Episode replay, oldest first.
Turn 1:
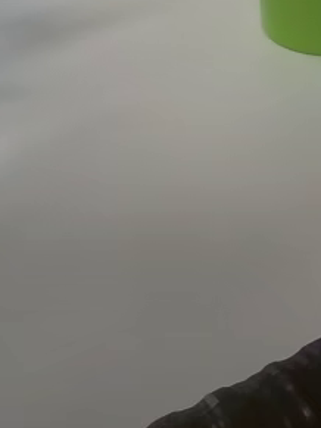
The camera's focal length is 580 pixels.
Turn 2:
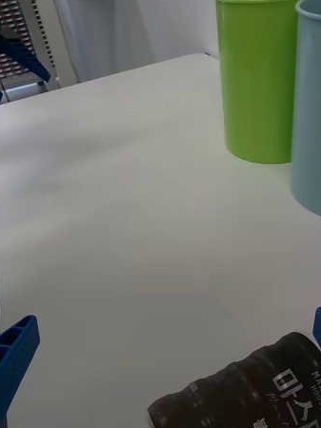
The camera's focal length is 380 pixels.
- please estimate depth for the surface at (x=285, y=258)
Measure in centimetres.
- About 40.6 cm.
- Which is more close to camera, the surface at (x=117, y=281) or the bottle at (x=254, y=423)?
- The bottle at (x=254, y=423).
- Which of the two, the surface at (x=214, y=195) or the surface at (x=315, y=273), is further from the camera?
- The surface at (x=214, y=195).
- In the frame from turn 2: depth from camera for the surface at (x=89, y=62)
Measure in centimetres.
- About 229.9 cm.
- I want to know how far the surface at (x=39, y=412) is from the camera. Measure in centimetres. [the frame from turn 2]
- About 31.3 cm.
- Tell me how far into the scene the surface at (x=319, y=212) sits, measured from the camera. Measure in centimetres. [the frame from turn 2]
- About 44.9 cm.
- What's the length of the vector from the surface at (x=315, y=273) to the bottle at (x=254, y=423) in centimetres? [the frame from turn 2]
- About 20.3 cm.
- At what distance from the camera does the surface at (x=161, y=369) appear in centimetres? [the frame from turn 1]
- About 34.4 cm.
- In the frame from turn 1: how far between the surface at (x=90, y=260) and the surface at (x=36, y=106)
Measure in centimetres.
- About 21.0 cm.
